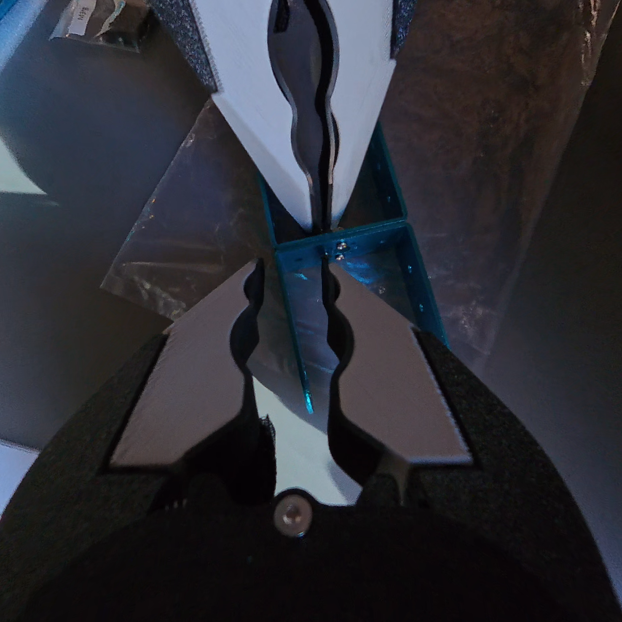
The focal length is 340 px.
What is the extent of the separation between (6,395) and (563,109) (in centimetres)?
29.9

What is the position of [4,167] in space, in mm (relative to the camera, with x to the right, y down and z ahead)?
(-166, -78, 173)

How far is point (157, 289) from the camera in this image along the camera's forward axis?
6.29 inches

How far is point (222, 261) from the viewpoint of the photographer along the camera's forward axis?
0.529ft

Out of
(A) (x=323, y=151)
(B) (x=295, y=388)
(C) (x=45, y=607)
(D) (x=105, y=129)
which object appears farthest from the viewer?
(D) (x=105, y=129)

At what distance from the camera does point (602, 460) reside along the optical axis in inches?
5.59

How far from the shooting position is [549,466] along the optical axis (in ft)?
0.21

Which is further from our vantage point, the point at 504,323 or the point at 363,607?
the point at 504,323

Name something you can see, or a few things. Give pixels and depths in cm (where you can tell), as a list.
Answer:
- clear plastic bag [485, 110]
- small parts bag [100, 22]: 18.6 cm

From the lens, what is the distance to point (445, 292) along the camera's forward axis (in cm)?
15.5

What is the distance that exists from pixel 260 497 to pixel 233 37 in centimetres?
16.5

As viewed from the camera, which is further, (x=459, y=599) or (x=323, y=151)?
(x=323, y=151)

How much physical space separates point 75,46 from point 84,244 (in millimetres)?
124

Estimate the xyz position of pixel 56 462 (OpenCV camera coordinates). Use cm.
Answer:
(-4.7, 2.8, 6.2)

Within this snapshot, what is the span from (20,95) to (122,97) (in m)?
0.06

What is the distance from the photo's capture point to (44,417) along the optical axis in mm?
151

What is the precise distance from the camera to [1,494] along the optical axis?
5.73 inches

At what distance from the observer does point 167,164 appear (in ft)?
0.56
